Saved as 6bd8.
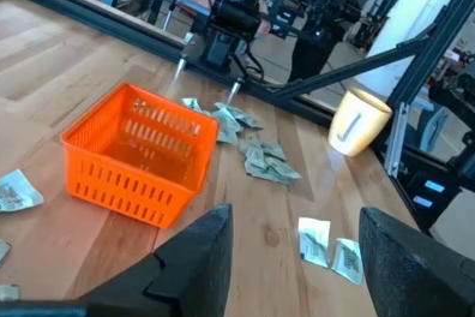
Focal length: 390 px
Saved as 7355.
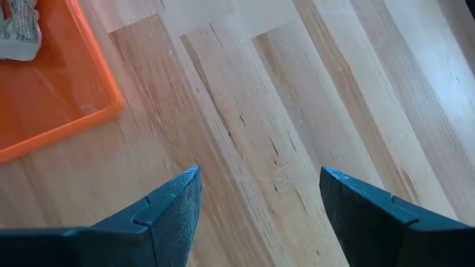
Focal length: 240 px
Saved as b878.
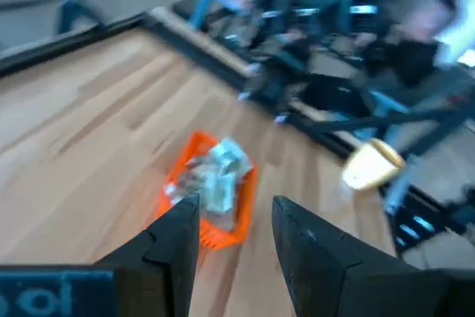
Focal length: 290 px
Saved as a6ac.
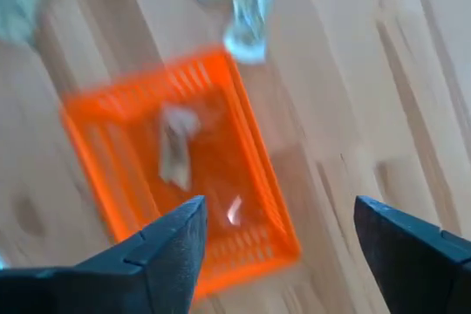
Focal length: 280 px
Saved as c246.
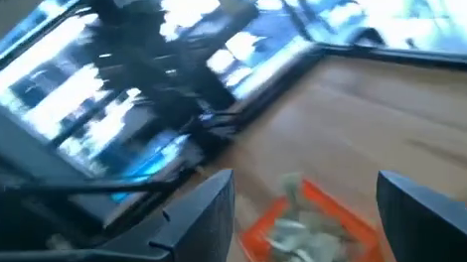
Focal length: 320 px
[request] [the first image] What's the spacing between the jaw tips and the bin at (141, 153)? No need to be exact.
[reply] 35 cm
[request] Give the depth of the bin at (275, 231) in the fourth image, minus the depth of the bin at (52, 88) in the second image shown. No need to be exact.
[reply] 7 cm
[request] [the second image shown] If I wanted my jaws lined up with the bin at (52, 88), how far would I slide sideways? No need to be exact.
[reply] left 14 cm
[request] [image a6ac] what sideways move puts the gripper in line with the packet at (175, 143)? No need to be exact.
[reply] left 8 cm
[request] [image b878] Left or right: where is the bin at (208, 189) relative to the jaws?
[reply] left
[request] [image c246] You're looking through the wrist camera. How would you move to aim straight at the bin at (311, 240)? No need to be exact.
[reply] right 2 cm, then down 18 cm
